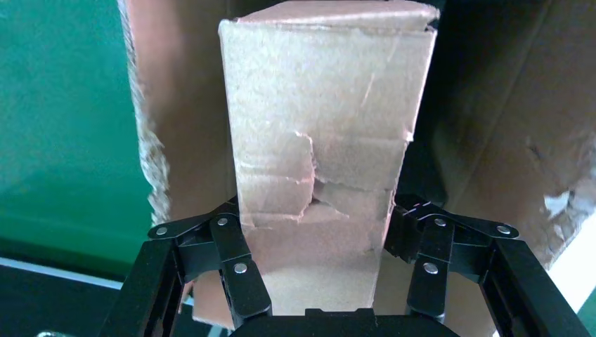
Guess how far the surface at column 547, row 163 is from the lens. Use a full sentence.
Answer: The distance between the lens and the surface at column 547, row 163 is 219 millimeters.
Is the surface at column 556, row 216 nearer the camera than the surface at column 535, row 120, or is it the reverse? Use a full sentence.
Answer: Checking the surface at column 556, row 216 against the surface at column 535, row 120, the one with less depth is the surface at column 556, row 216.
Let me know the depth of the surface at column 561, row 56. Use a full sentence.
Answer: Measured from the camera, the surface at column 561, row 56 is 225 millimeters away.
